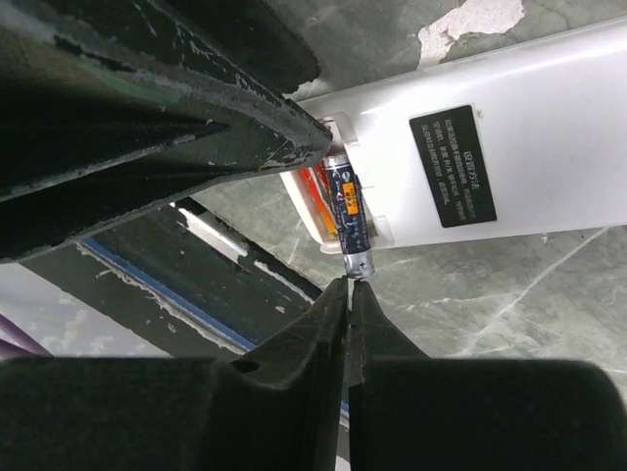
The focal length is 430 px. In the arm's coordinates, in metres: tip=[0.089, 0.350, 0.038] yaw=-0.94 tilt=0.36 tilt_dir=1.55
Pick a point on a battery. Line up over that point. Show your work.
Battery: at (350, 210)
Spot straight below the gripper: (370, 242)
Offset right in the picture ≈ 0.000 m
Offset up in the picture ≈ 0.030 m
Picture right, in the arm's axes = (cos(yaw), sin(yaw)) = (cos(-0.94), sin(-0.94)) = (0.590, -0.808)
Picture up, in the arm's axes = (-sin(yaw), cos(yaw)) = (0.808, 0.590)
Move = offset right · picture right + offset up · picture up = 0.000 · (0.590, -0.808) + 0.030 · (0.808, 0.590) = (0.024, 0.018) m
Goal = tip + move = (0.089, 0.350) + (0.024, 0.018) = (0.113, 0.368) m
Distance to move = √(0.024² + 0.018²) = 0.030 m
Lined up already (within 0.02 m)? 0.030 ≥ 0.02, so no
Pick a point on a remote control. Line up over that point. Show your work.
Remote control: at (608, 117)
Spot straight below the gripper: (370, 242)
Offset right in the picture ≈ 0.064 m
Offset up in the picture ≈ 0.066 m
Picture right, in the arm's axes = (cos(yaw), sin(yaw)) = (cos(-0.94), sin(-0.94)) = (0.590, -0.808)
Picture up, in the arm's axes = (-sin(yaw), cos(yaw)) = (0.808, 0.590)
Move = offset right · picture right + offset up · picture up = 0.064 · (0.590, -0.808) + 0.066 · (0.808, 0.590) = (0.091, -0.013) m
Goal = tip + move = (0.089, 0.350) + (0.091, -0.013) = (0.180, 0.337) m
Distance to move = √(0.091² + (-0.013)²) = 0.092 m
Lined up already (within 0.02 m)? 0.092 ≥ 0.02, so no
